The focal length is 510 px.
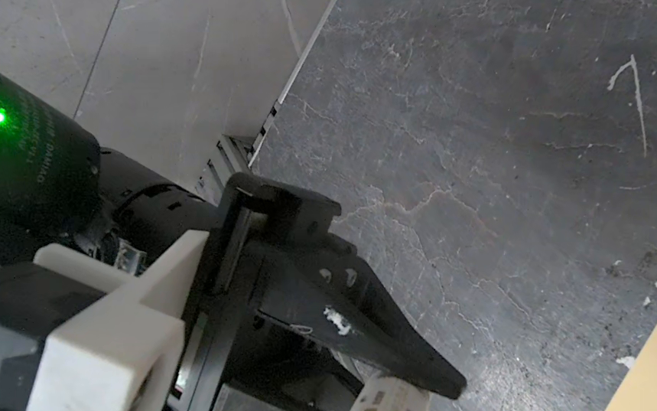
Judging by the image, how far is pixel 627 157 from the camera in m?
0.329

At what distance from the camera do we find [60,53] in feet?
2.076

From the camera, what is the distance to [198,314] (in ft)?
0.631

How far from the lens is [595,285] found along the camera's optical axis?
0.326 m

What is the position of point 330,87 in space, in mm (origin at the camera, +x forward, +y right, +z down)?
(598, 5, -121)

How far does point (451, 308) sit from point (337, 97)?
0.890 ft

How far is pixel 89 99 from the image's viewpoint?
672mm

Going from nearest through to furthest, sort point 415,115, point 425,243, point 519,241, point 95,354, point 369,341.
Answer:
point 95,354, point 369,341, point 519,241, point 425,243, point 415,115

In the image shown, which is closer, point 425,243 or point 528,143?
point 528,143

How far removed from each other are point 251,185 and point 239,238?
0.061ft

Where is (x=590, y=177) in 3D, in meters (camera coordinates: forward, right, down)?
(0.346, 0.186, -0.018)

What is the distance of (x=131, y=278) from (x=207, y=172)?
634mm

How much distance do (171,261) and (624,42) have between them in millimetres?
337

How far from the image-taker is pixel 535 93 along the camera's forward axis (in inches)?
15.58

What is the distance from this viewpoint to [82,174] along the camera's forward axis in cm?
21.5

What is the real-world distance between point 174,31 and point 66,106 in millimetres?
150

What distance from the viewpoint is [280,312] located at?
0.595 feet

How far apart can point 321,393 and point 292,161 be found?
0.431 metres

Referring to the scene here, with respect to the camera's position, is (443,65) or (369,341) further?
(443,65)

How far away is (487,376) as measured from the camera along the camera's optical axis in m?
0.372

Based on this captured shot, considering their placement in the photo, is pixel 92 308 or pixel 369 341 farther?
pixel 369 341

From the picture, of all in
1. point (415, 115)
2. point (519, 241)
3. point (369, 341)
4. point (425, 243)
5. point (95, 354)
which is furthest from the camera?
point (415, 115)

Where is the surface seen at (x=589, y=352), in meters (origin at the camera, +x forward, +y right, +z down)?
(0.319, 0.176, 0.093)
